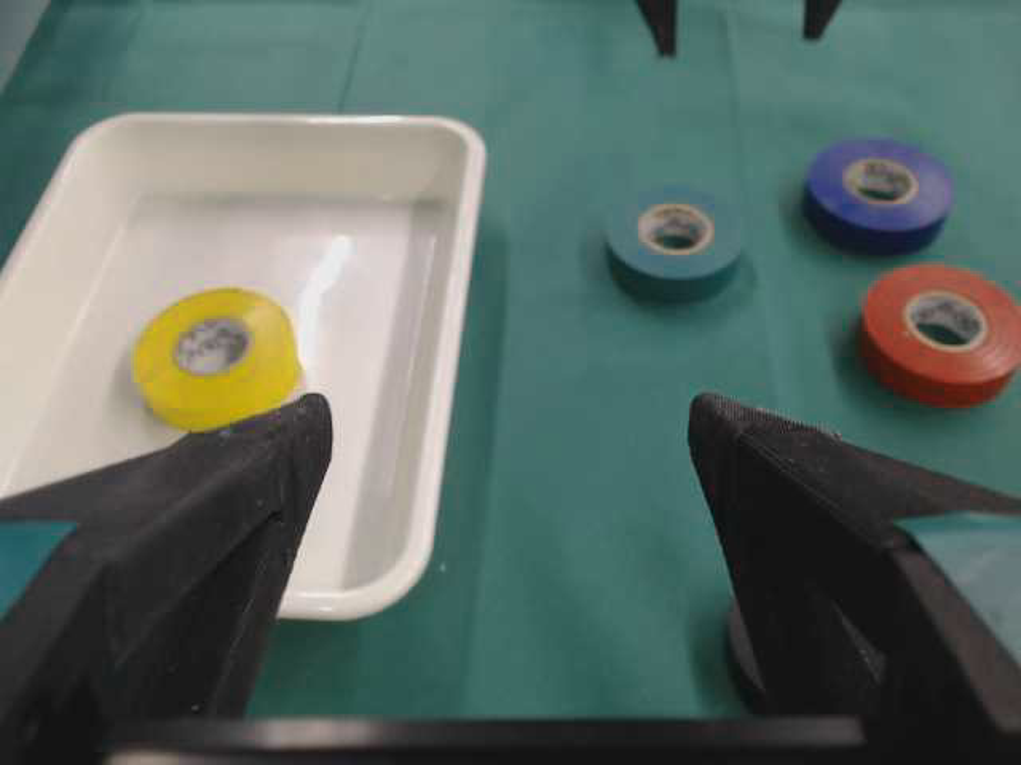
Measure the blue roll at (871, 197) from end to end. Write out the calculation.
True size ≈ 7.6 cm
Opposite edges: (804, 197), (951, 197)
Size in the image = 951 − 804 = 147 px
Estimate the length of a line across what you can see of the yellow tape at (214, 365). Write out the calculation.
True size ≈ 7.4 cm
Opposite edges: (138, 385), (292, 331)
Size in the image = √((292 − 138)² + (385 − 331)²) = 163 px
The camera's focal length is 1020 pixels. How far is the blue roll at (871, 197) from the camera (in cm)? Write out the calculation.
Depth = focal length × true size ÷ size in the image = 1020 × 7.6 ÷ 147 = 52.7 cm
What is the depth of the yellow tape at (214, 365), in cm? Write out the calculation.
Depth = focal length × true size ÷ size in the image = 1020 × 7.4 ÷ 163 = 46.3 cm
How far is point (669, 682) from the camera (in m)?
0.391
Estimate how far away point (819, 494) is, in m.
0.115
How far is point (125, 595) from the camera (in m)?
0.092
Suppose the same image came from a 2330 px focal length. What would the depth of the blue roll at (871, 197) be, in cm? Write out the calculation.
Depth = focal length × true size ÷ size in the image = 2330 × 7.6 ÷ 147 = 120.5 cm
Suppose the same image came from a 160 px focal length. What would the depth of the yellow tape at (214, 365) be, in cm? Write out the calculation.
Depth = focal length × true size ÷ size in the image = 160 × 7.4 ÷ 163 = 7.3 cm
